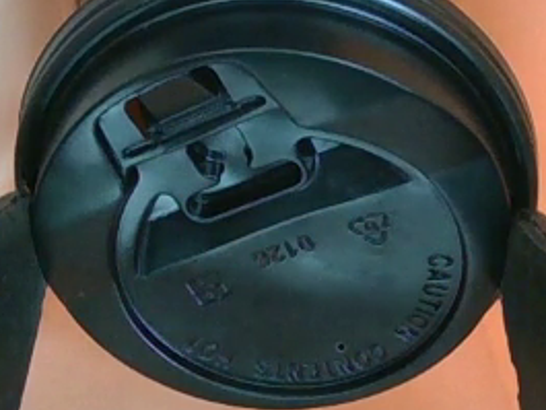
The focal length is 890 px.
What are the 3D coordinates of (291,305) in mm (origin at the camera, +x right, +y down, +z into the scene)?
(3, 17, 151)

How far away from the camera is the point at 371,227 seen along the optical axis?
14.0cm

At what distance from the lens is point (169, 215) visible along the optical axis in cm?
14.0

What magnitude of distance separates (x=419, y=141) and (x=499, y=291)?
33mm

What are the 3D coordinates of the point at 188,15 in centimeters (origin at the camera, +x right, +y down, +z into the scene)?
(-1.2, -2.8, 12.9)

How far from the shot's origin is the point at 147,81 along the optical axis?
0.414ft

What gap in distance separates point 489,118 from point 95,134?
60 mm

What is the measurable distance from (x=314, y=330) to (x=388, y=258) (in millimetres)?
20

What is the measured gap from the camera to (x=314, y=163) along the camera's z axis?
133 millimetres

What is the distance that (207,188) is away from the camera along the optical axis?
0.14 meters

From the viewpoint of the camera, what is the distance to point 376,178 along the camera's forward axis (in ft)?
0.44

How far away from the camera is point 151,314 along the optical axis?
15.3 centimetres

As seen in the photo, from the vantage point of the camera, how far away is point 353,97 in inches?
4.99

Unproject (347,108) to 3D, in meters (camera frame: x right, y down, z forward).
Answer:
(0.011, -0.014, 0.127)

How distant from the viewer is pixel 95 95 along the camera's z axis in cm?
12.9
